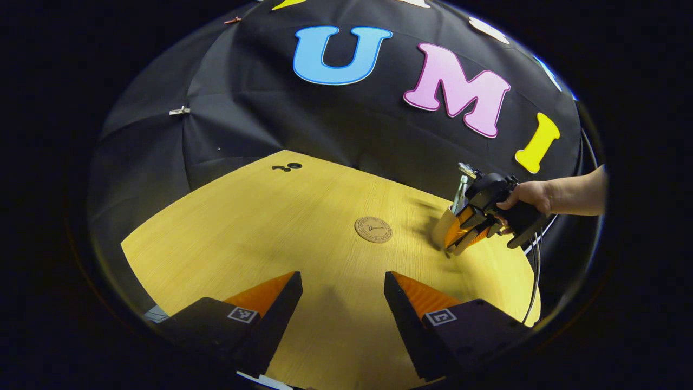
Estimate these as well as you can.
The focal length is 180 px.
- Tell me the distance from the viewpoint to the round coaster near (373, 229).
a: 38.4 cm
b: 8.5 cm
c: 18.1 cm
- a
- Find the distance between the surface at (445, 316) and the camera.
a: 9.9 cm
b: 6.3 cm
- b
- What's the distance from my viewpoint to the surface at (414, 227)?
a: 69.8 cm
b: 42.5 cm
- b
- Given the cup near (443, 233) and the wooden table near (244, 233), return the one closer to the camera.
a: the wooden table
b: the cup
- a
